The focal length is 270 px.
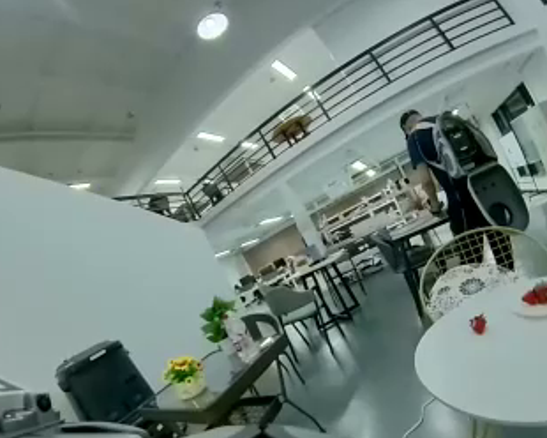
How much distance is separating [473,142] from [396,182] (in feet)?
11.849

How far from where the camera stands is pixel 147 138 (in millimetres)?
6300

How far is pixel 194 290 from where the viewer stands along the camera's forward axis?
3611 millimetres

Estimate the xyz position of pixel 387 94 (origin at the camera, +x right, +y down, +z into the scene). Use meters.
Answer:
(1.876, -2.178, 4.455)

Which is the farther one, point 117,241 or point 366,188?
point 366,188

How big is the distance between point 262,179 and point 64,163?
4.849 metres

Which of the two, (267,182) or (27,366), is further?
(267,182)

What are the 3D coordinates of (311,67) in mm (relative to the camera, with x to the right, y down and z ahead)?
(736, -3035, 5353)

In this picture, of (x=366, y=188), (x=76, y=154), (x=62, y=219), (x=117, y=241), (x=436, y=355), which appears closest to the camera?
(x=436, y=355)

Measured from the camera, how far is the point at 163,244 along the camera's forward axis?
3678mm

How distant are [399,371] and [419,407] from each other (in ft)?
1.433

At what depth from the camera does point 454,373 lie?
1.241 feet

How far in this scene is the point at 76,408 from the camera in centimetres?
131.8

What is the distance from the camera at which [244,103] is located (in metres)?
5.897

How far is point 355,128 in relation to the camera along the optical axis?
482.8 centimetres

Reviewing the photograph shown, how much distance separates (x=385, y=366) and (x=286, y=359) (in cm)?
121.9

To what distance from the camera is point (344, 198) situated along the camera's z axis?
5.235m

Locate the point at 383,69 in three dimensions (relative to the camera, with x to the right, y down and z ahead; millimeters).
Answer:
(1893, -2721, 4603)

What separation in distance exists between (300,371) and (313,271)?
1.231 m

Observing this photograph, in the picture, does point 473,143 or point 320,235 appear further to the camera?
point 320,235

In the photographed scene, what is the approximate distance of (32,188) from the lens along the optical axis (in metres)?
2.514

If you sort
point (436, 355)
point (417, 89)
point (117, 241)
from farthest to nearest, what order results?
point (417, 89) > point (117, 241) > point (436, 355)

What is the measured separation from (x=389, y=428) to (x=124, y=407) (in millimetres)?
1830
